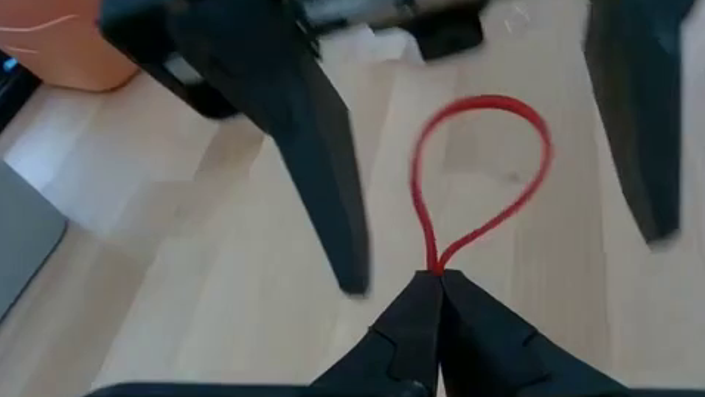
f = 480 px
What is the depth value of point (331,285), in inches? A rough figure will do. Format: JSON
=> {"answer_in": 11}
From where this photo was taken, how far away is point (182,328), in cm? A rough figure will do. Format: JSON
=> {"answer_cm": 29}
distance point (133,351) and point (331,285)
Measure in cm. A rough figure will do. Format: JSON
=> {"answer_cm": 12}
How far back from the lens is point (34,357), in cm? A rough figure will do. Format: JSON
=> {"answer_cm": 30}
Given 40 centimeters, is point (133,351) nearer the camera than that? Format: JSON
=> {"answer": true}
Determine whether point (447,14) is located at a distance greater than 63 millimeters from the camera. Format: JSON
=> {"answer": true}
